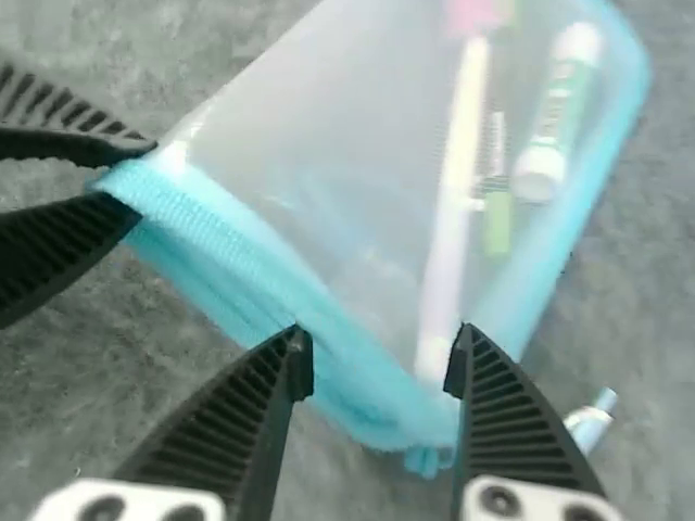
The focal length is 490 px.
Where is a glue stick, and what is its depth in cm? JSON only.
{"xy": [541, 167], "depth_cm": 22.1}
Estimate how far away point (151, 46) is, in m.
0.190
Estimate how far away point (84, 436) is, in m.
0.165
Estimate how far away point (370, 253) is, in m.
0.186
